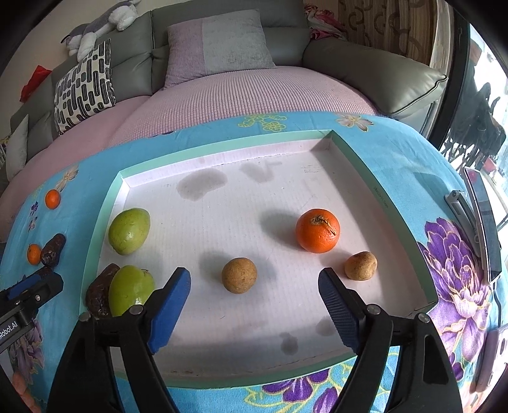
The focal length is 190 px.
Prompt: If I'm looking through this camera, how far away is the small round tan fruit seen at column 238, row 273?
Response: 12 cm

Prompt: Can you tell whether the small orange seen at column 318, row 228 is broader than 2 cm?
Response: yes

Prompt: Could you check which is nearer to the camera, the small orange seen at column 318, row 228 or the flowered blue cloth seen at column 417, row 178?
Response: the small orange

